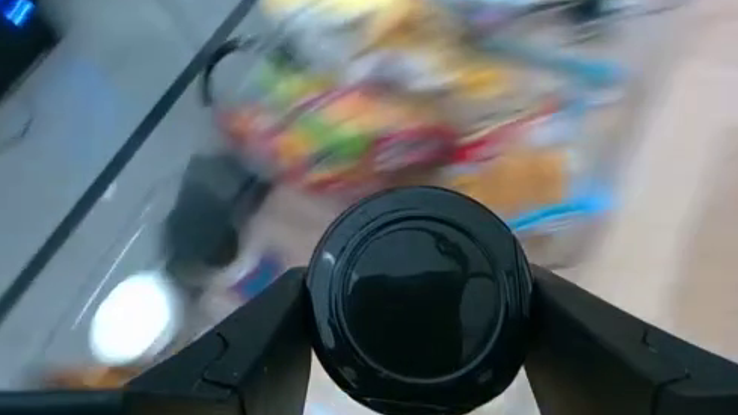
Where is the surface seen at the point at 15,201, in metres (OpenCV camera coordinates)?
(-1.233, -0.021, 1.676)

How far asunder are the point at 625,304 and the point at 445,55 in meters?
0.205

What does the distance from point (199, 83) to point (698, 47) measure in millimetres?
1629

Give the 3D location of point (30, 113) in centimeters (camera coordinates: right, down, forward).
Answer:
(-131.9, -36.5, 186.5)

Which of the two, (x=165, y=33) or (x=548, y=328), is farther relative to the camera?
(x=165, y=33)

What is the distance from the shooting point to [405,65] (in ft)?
1.095

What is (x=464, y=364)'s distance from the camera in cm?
8.6

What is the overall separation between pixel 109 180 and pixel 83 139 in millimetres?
244

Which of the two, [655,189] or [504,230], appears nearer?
[504,230]

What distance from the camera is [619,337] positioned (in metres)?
0.070

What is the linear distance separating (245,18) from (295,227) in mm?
1675

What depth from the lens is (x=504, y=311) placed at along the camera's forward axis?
3.44 inches

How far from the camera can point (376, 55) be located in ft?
1.058

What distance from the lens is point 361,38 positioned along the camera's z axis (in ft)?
1.023

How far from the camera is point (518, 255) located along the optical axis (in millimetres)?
90

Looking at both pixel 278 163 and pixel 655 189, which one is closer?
pixel 278 163

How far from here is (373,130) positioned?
30.4cm

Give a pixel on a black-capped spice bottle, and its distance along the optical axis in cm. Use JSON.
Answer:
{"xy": [420, 299], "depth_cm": 8.9}
